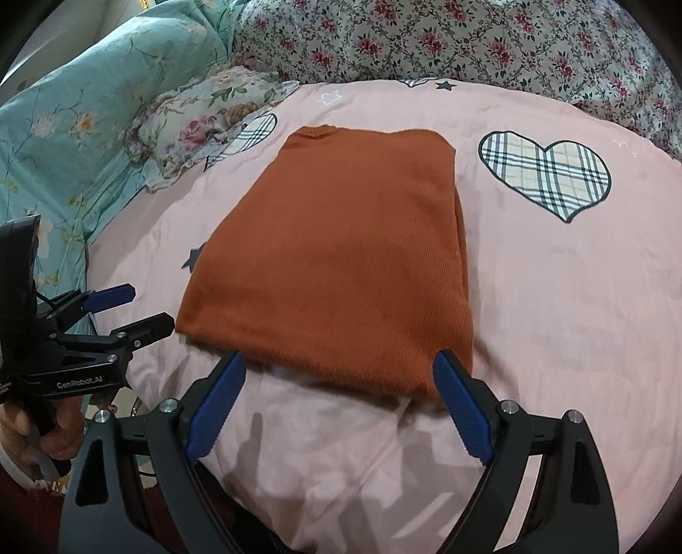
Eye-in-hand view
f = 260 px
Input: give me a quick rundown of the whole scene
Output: A rust-orange ribbed garment is laid out on a pink bedcover decorated with plaid hearts and dark stars. Floral fabrics and a frilled pillow sit around the back and left of the bed. Black gripper jaws with blue pads reach in from the bottom, and a hand holds another gripper at the left.
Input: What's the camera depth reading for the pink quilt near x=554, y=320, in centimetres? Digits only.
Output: 14.7
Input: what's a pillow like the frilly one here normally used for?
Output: Resting your head on
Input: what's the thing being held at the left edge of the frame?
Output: It's a black hand-held gripper with blue pads on its jaws.
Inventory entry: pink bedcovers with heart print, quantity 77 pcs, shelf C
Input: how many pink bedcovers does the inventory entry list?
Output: The entry lists 77 pcs.
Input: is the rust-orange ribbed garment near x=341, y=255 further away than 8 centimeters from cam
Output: yep
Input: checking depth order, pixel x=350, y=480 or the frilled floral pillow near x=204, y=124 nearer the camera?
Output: pixel x=350, y=480
